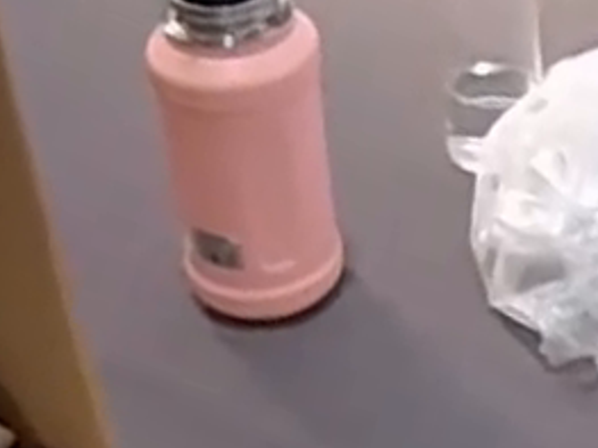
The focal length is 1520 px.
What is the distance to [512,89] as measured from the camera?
1.076 metres

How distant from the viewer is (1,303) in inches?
25.38

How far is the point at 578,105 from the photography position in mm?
1018

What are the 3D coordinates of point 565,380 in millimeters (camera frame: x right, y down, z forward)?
(160, 94, 904)

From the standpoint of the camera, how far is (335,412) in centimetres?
90.2

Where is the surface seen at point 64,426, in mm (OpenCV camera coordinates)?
(-99, 87, 662)

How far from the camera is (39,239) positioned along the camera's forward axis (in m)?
0.598

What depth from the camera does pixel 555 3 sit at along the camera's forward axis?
1302 mm

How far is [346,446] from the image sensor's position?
875mm

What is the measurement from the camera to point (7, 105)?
56.1cm

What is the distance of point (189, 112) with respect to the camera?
0.908 meters
